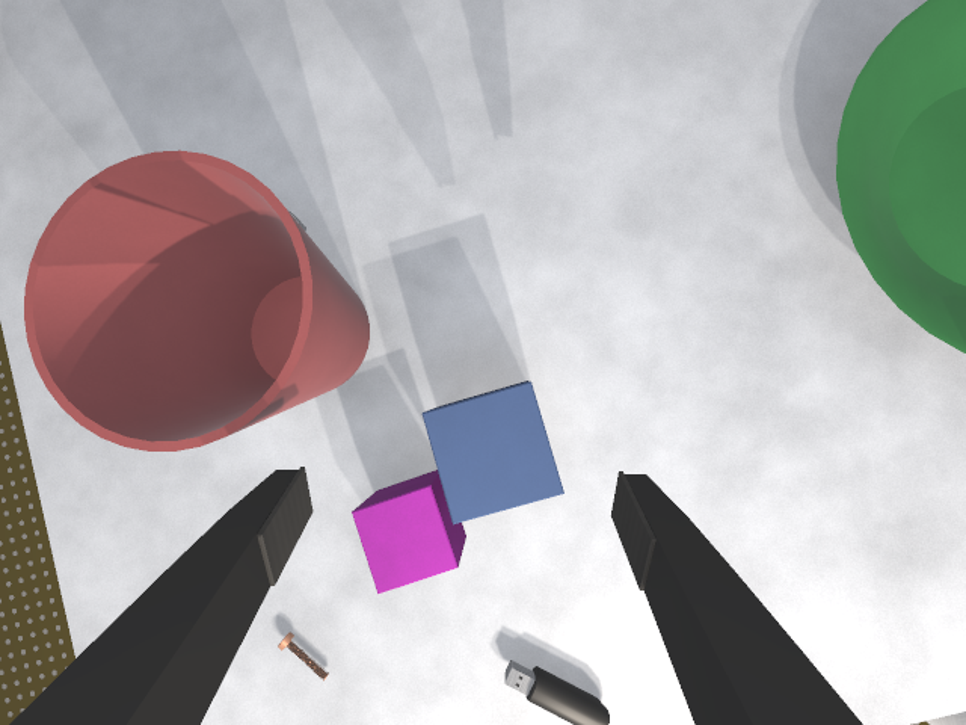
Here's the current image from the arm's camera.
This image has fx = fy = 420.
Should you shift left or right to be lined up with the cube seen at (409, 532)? left
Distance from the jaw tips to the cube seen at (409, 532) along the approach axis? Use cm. 3.4 centimeters
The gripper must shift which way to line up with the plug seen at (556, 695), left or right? right
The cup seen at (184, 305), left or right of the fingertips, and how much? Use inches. left: 4.7 inches
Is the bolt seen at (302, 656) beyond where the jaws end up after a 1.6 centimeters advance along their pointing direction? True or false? true
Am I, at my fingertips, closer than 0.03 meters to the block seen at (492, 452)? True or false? false
